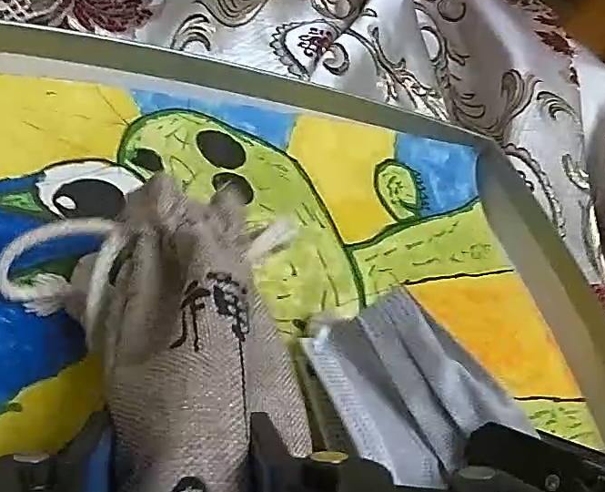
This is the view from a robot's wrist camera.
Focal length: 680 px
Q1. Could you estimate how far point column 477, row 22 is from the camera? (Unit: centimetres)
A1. 52 cm

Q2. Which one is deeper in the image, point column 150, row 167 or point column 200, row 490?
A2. point column 150, row 167

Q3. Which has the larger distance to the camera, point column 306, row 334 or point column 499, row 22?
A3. point column 499, row 22

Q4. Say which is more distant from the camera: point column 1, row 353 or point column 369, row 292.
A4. point column 369, row 292

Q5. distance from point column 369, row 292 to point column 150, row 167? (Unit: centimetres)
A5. 11 cm

